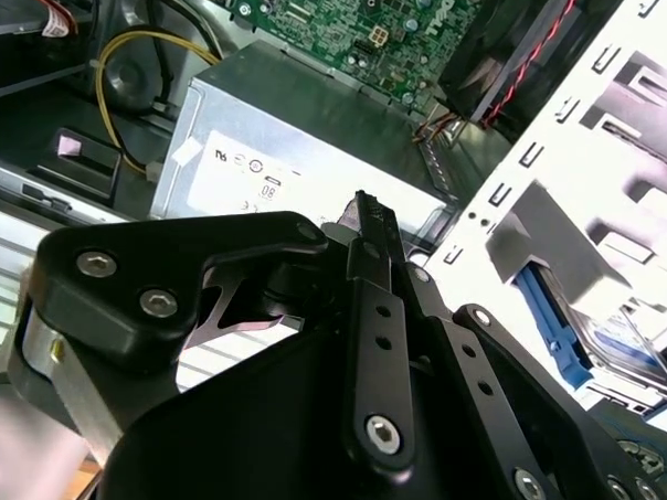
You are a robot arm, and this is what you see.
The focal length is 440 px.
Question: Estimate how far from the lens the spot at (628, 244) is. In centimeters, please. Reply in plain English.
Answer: 38.5 centimetres from the camera.

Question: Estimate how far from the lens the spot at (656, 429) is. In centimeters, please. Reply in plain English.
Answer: 172.7 centimetres from the camera.

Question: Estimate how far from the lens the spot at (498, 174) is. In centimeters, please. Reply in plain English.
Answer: 19.4 centimetres from the camera.

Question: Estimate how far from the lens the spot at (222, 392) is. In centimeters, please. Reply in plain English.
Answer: 6.8 centimetres from the camera.

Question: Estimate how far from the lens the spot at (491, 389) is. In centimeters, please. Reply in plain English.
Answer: 8.3 centimetres from the camera.

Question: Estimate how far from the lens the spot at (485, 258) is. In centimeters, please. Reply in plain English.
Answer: 41.5 centimetres from the camera.

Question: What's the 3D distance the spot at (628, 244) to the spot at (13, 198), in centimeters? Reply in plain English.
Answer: About 45.5 centimetres apart.

